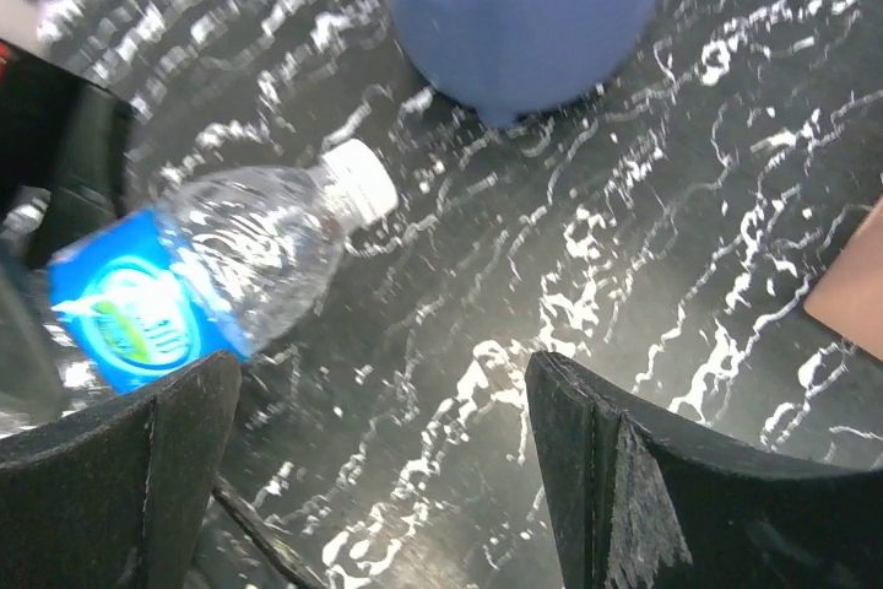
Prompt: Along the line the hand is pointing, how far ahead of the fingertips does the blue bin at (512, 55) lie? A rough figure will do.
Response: about 26 cm

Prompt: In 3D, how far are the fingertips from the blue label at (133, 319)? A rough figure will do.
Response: about 8 cm

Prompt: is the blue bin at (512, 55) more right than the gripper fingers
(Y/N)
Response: Y

